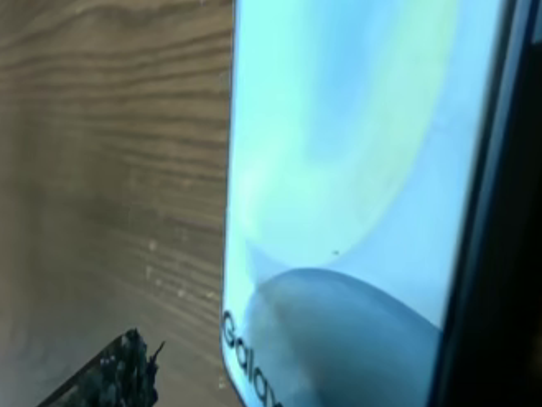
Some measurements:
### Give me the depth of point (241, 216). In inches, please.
4.6 in.

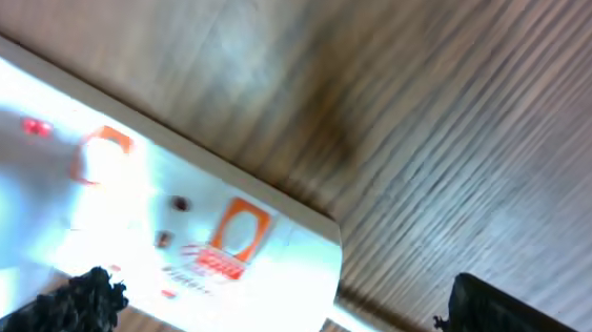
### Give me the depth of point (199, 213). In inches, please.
4.7 in.

